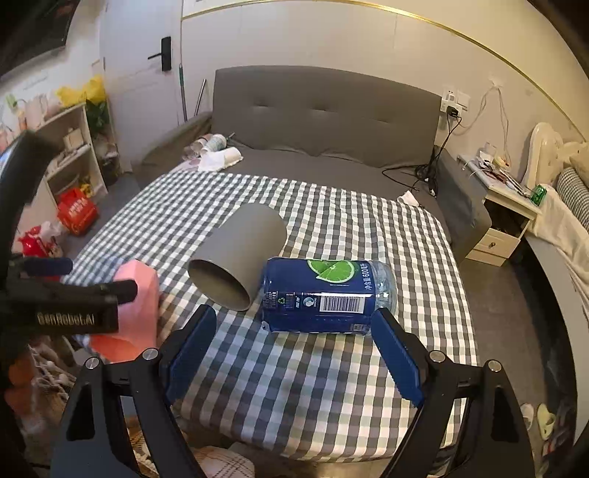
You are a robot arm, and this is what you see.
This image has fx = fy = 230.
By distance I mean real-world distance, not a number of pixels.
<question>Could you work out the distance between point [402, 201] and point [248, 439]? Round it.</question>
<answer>Estimated: 80 cm.</answer>
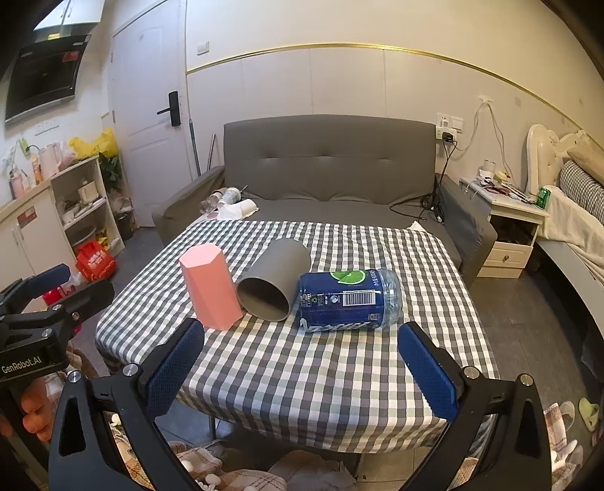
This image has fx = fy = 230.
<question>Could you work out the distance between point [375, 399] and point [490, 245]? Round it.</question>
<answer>Estimated: 76 cm.</answer>
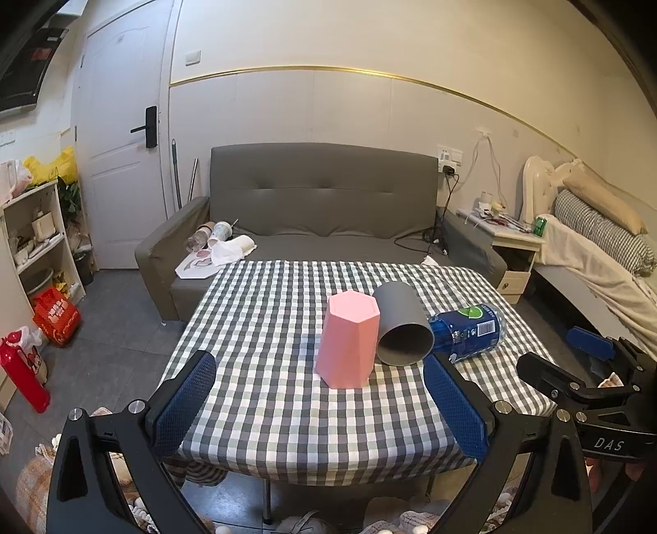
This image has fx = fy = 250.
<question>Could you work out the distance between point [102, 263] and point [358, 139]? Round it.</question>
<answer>Estimated: 198 cm.</answer>
